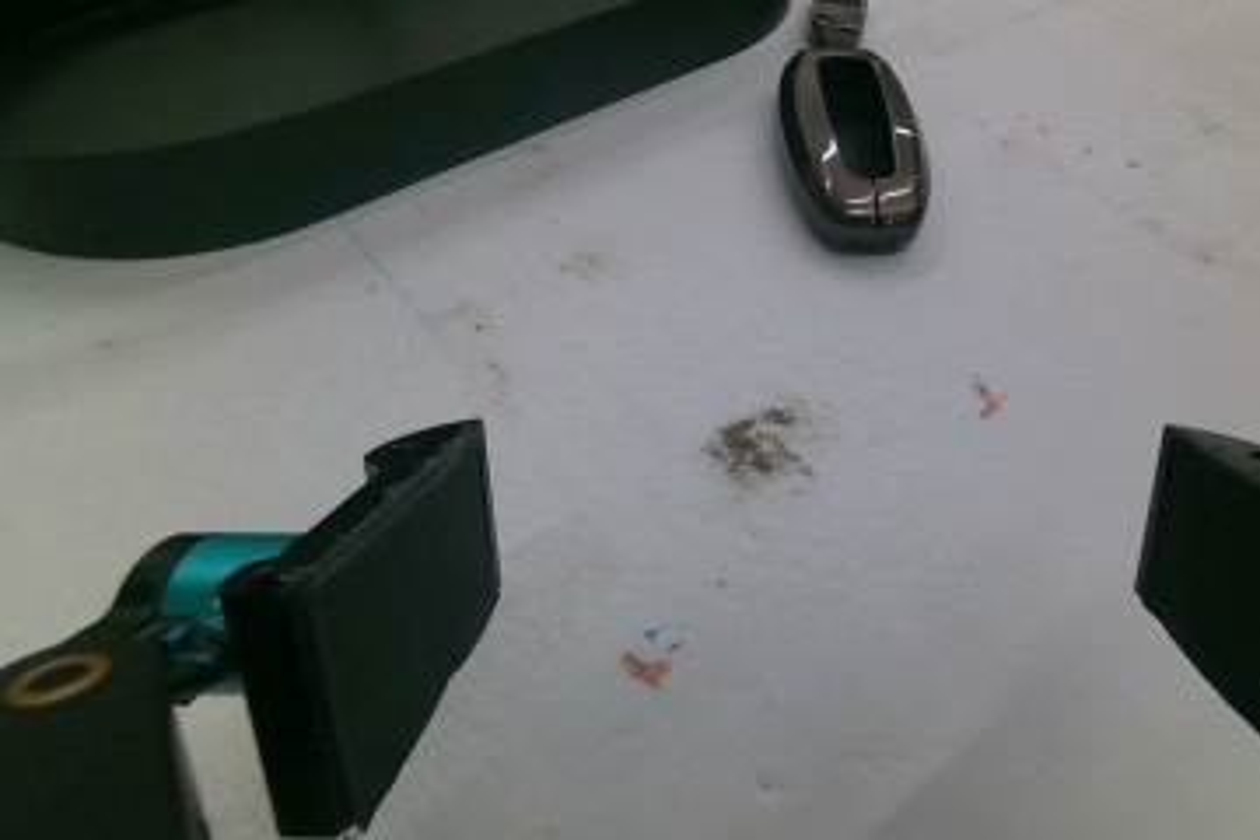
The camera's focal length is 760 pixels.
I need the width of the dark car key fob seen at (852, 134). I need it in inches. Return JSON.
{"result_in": 1.5}
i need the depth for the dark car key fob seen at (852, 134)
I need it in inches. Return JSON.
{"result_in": 8.6}
